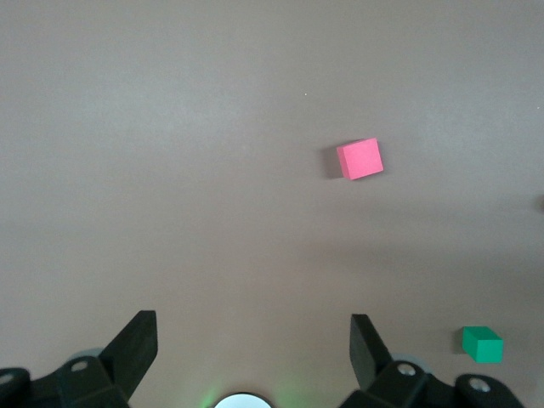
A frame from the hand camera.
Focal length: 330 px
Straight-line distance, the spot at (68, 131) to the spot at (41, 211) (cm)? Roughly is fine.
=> Looks like 17 cm.
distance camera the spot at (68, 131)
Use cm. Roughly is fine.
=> The camera is 62 cm from the spot at (68, 131).
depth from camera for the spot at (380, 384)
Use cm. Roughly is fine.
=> The camera is 10 cm from the spot at (380, 384).
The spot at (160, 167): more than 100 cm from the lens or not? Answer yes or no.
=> no
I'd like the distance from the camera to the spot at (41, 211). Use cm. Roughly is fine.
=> Its depth is about 65 cm.
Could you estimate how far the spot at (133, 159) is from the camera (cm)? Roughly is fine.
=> Its depth is about 63 cm.
